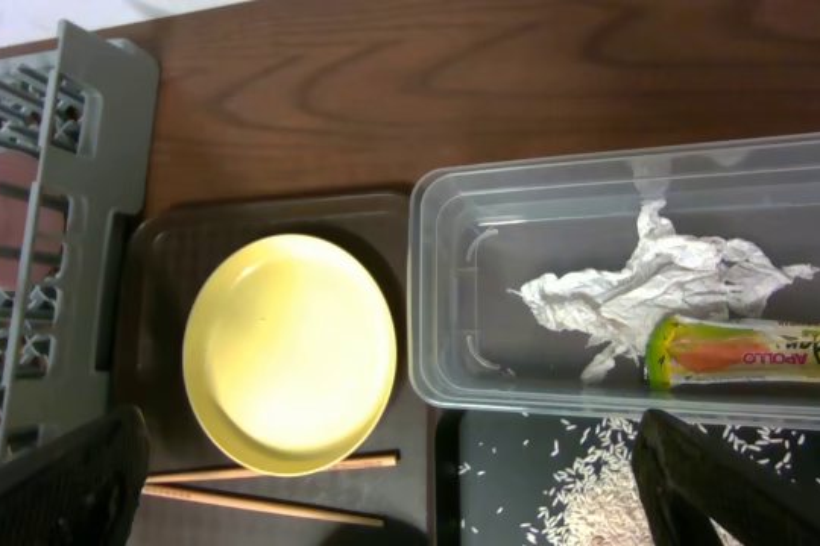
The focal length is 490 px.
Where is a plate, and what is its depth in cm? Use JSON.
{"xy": [289, 342], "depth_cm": 40.4}
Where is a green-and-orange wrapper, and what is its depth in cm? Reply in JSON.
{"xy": [703, 351], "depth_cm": 28.7}
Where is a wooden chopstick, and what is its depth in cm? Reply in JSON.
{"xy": [217, 499], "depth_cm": 40.2}
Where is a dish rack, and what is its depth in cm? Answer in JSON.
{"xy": [12, 399], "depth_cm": 36.3}
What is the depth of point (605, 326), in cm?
31.4
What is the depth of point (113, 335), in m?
0.45
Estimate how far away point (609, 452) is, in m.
0.32
